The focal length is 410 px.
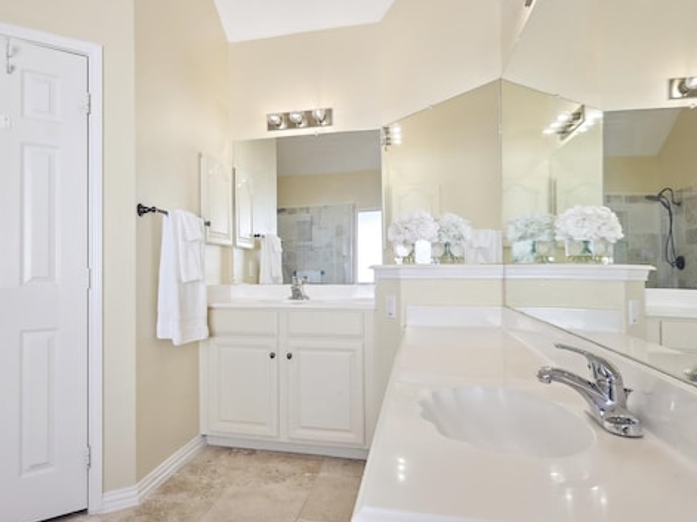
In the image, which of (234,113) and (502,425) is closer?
(502,425)

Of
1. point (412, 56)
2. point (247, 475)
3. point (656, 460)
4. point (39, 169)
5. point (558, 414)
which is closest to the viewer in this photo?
point (656, 460)

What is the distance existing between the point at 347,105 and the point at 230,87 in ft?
2.86

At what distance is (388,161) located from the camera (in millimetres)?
2642

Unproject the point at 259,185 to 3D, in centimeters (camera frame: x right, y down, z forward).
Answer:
(-65, -54, 282)

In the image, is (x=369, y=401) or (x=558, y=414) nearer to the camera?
(x=558, y=414)

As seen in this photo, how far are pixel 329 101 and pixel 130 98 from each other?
137cm

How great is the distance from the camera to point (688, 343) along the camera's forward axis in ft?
2.40

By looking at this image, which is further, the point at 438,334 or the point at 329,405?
the point at 329,405

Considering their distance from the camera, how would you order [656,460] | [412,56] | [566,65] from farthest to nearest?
[412,56] > [566,65] > [656,460]

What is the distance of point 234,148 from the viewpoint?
286 cm

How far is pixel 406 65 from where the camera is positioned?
8.57ft

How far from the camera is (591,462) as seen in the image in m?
0.64

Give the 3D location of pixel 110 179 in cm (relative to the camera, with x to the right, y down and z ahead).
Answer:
(-108, -37, 171)

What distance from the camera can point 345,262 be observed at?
2683 millimetres

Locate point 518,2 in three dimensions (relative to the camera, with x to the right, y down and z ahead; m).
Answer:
(0.76, -1.19, 1.97)

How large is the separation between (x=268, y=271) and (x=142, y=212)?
107 centimetres

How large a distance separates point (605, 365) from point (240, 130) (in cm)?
265

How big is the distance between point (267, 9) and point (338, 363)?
236cm

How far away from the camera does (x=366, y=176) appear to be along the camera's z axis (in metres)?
2.68

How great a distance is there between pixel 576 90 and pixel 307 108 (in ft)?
6.35

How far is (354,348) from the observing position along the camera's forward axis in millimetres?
2269

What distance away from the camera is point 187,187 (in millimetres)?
2276
